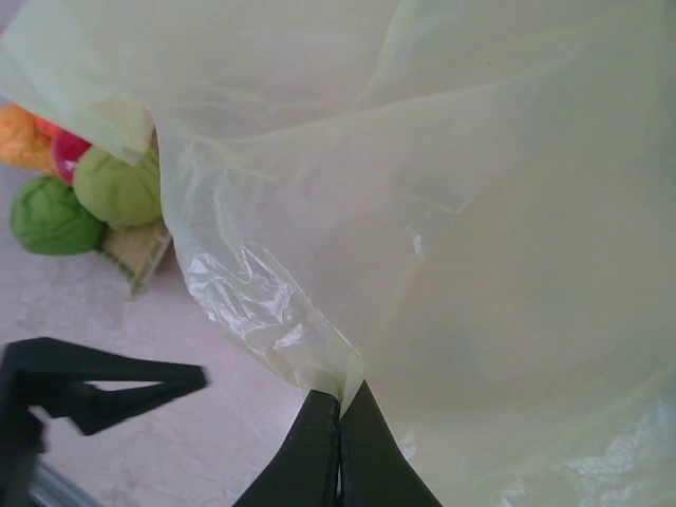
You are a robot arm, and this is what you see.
<question>what is distance of point (79,411) to the camera
Measure in centimetres.</question>
<answer>20.4</answer>
<question>Looking from the camera, how much further away is point (462,34) than point (85,428)? Measure in centimetres.</question>
<answer>3.8</answer>
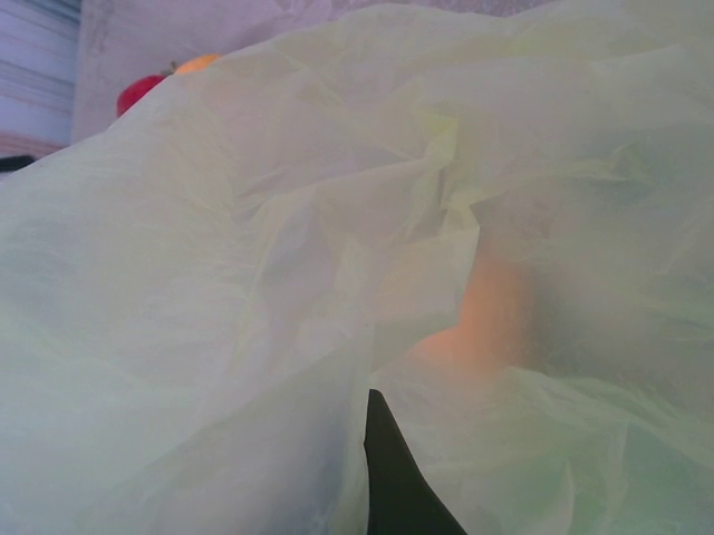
<question>what is distance of point (427,258) to the camera
Measure in centimetres.</question>
<answer>24.8</answer>
